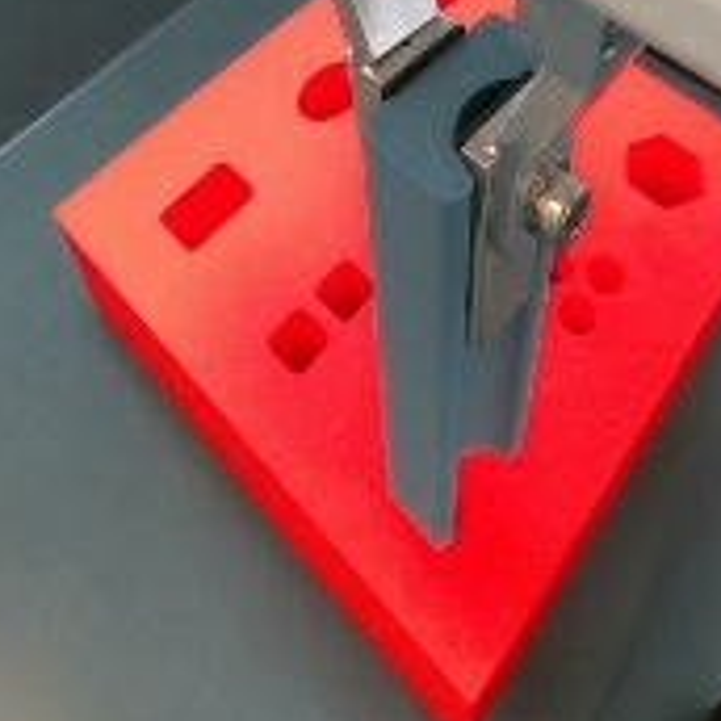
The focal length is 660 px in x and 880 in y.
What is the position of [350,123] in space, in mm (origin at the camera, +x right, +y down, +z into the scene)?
(-4, -80, 300)

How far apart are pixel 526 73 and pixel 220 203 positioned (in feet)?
0.665

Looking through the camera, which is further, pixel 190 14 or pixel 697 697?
pixel 190 14

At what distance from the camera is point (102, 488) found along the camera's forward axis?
0.281 meters

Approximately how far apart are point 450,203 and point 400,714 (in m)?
0.165

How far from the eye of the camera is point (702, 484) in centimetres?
26.2

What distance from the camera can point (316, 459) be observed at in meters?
0.223

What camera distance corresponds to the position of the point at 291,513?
23.3cm

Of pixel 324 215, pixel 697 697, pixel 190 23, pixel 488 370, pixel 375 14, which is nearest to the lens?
pixel 375 14

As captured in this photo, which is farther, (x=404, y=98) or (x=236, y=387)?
(x=236, y=387)

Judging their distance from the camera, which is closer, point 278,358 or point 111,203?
point 278,358

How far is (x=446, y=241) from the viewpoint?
11.9 centimetres

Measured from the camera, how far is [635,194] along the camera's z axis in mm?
271

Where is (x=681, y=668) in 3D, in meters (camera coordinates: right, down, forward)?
(0.119, 0.086, 0.229)

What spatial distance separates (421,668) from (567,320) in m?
0.117

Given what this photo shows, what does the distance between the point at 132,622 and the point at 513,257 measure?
193mm

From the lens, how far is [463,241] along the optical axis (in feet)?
0.395

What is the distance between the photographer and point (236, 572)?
0.260 m

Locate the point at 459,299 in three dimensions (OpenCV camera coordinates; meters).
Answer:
(0.020, -0.009, 0.130)

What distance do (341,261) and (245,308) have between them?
0.040 m

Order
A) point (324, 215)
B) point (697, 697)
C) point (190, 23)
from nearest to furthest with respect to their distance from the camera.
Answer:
point (697, 697)
point (324, 215)
point (190, 23)

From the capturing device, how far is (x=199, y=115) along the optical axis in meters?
0.309

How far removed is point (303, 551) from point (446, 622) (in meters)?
0.072
